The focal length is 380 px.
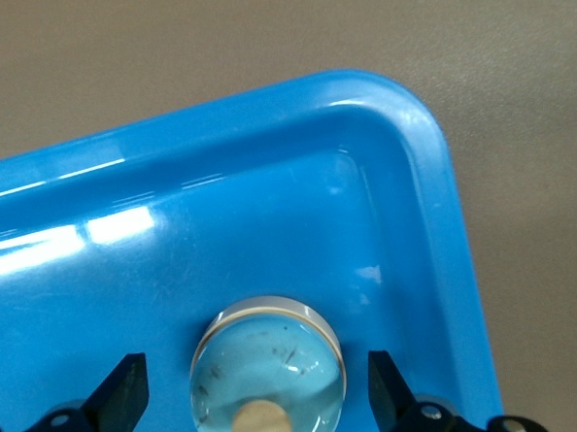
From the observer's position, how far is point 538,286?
16.2cm

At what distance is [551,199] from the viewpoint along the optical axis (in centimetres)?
15.9

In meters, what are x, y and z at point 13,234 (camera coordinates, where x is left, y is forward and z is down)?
(0.119, 0.158, 0.008)

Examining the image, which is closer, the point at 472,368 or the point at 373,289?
the point at 472,368

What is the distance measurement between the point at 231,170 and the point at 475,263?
111 millimetres

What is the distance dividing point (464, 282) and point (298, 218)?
0.220ft

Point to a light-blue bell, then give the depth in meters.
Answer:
(267,376), 0.128 meters

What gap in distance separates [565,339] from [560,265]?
0.033 meters

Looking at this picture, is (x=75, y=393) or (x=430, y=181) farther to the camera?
(x=75, y=393)

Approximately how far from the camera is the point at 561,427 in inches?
6.60

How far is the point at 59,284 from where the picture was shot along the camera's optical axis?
0.534 ft

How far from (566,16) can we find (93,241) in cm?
21.6

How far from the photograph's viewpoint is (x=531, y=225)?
6.30 inches

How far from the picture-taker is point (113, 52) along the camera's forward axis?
158 mm

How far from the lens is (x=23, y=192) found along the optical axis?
0.425ft

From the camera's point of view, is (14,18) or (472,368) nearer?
(472,368)

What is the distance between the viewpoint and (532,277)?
0.162 m

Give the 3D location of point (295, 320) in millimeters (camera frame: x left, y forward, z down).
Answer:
(-3, 144, 40)
